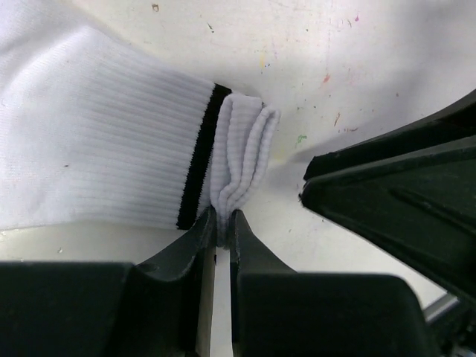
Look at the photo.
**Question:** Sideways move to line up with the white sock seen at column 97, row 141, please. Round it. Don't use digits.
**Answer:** Five centimetres left

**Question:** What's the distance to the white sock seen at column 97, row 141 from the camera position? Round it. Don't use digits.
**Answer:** Twelve centimetres

